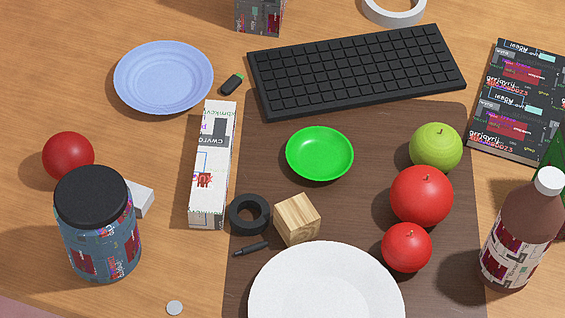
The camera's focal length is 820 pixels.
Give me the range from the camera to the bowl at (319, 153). 111.9 cm
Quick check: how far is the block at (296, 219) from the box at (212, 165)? 13.6 cm
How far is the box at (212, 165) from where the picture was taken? 105.7 cm
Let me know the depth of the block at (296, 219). 100.8 cm
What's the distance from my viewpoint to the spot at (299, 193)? 108.4 cm
